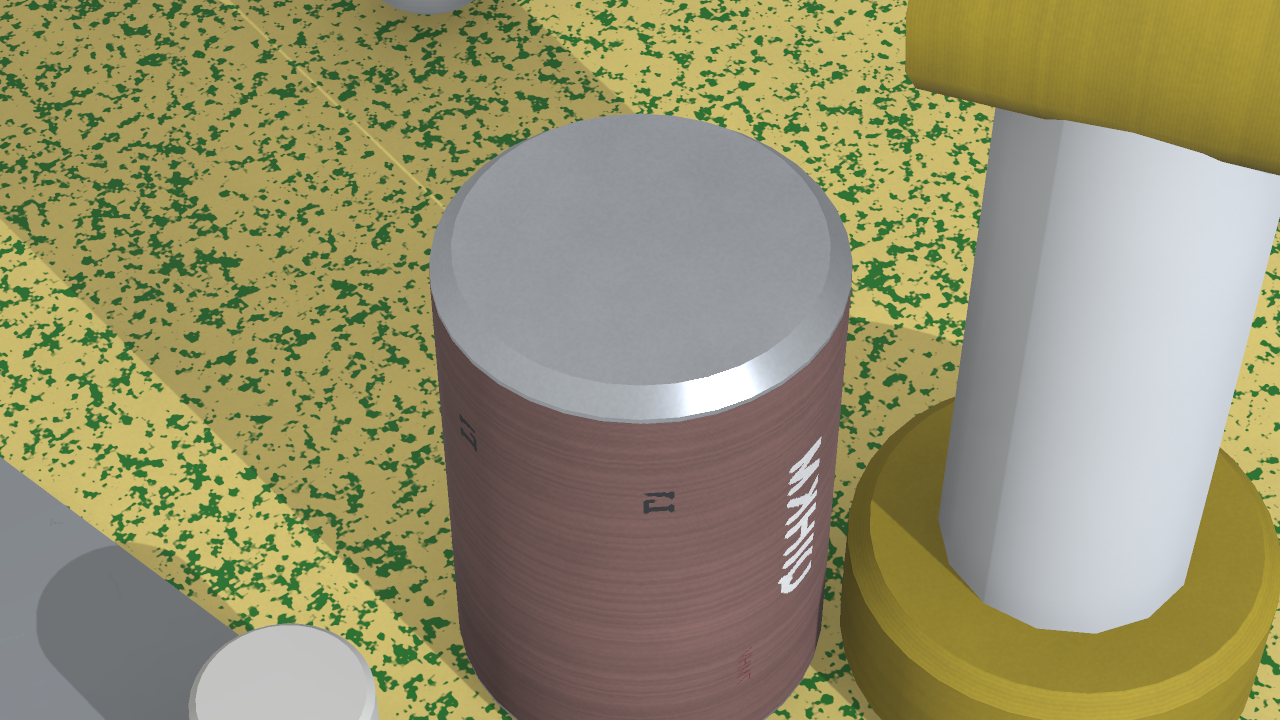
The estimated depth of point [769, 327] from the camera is 43.8 centimeters.
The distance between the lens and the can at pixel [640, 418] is 42.9 centimeters.
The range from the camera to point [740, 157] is 46.5 centimeters.
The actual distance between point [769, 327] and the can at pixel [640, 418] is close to 2.8 centimeters.
